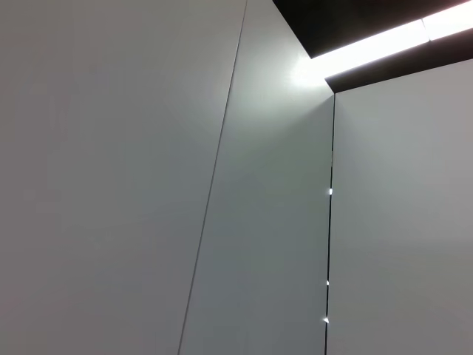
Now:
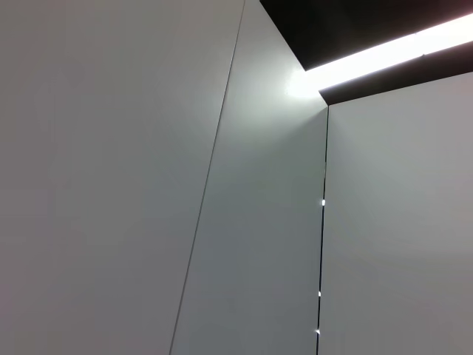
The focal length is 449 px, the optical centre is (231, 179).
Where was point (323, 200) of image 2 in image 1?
[330, 189]
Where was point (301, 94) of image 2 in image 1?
[307, 83]
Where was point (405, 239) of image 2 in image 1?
[413, 228]
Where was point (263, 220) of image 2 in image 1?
[270, 211]
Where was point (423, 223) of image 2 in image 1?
[431, 212]
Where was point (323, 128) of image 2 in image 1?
[329, 117]
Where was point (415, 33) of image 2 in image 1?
[421, 19]
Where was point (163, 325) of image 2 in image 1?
[173, 317]
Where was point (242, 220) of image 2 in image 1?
[249, 211]
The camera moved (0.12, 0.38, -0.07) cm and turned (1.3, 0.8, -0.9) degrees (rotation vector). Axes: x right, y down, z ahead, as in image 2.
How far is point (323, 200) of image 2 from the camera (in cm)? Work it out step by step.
Same point in image 1: (330, 189)
Lens distortion: small
With the camera's turn undone = (330, 189) rotated by (-1.3, -0.8, 0.9) degrees = (323, 201)
Parallax in y = 201 - 200 = 1 px, too small to triangulate
Estimated depth ~ 112.4 cm
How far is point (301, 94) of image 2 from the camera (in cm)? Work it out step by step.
Same point in image 1: (307, 83)
Lens distortion: small
With the camera's turn undone = (307, 83) rotated by (-1.3, -0.8, 0.9) degrees = (302, 95)
Parallax in x = 302 - 301 = 1 px, too small to triangulate
Estimated depth ~ 109.8 cm
